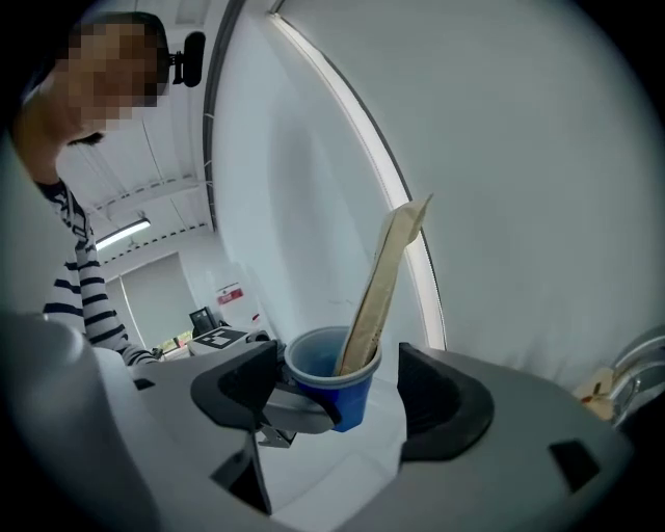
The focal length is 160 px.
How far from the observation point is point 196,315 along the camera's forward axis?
7.635 feet

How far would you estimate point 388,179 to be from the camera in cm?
28.7

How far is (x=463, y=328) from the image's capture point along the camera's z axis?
0.279 meters

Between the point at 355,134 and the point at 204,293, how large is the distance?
12.664 feet

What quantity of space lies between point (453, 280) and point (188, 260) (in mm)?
4172

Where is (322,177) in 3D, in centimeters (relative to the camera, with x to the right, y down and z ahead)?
(-2.0, -15.9, 25.9)

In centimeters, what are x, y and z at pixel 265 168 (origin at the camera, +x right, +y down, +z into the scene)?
(-20.2, -28.6, 39.8)

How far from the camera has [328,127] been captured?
22.0 centimetres

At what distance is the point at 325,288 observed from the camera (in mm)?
355

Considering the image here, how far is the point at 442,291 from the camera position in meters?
0.299

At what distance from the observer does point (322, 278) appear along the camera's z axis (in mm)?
352

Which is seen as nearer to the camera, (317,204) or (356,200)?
(356,200)

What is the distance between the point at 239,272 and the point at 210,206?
2.179 m

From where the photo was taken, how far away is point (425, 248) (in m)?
0.304

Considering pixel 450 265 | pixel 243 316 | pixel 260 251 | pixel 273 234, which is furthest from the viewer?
pixel 243 316

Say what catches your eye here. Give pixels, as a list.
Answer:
- tan flat tube [379,291]

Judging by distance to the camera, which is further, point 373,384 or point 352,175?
point 373,384

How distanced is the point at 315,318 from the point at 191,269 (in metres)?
3.767
